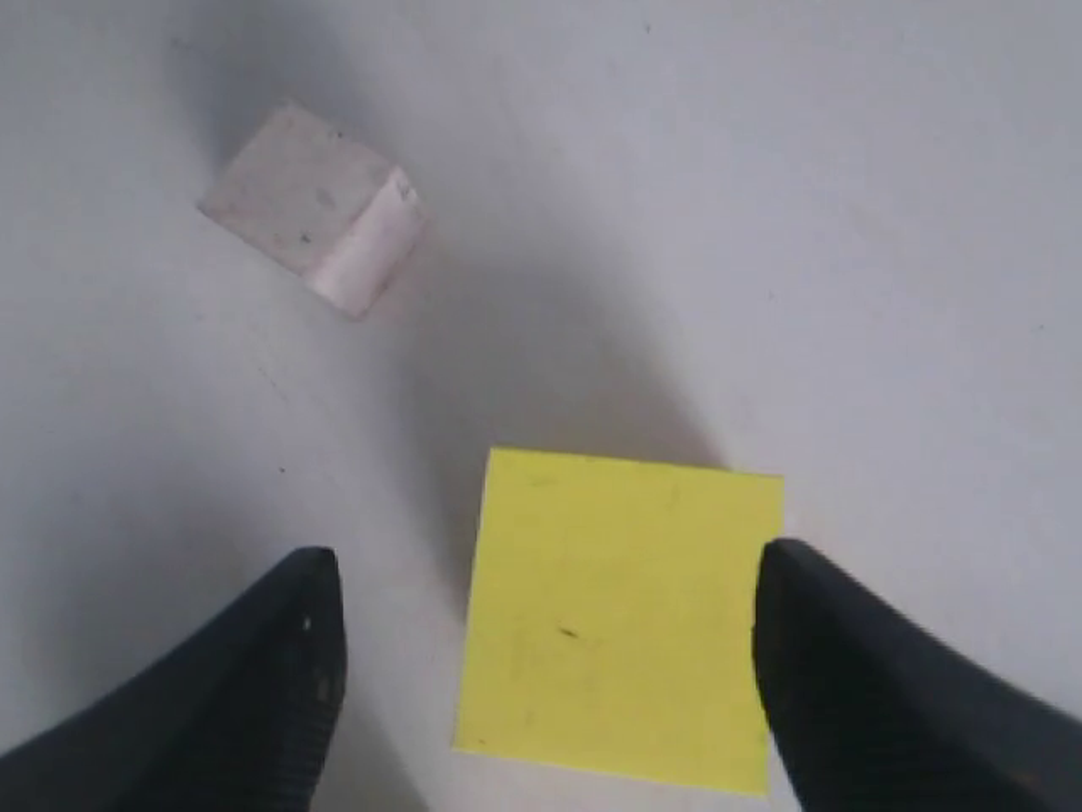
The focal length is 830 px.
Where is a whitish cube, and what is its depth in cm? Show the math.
Position in the image: (313, 205)
Endpoints: (279, 264), (365, 144)
Size in the image = sqrt((365 - 279)^2 + (264 - 144)^2) = 148 px
Physical size ≈ 4.0 cm
Distance from the camera = focal length * physical size / size in the image = 830 * 4.0 / 148 = 22.4 cm
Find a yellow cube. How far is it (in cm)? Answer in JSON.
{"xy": [619, 616], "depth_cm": 16.7}
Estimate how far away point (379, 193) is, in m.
0.224
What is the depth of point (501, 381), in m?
0.247
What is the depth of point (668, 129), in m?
0.260
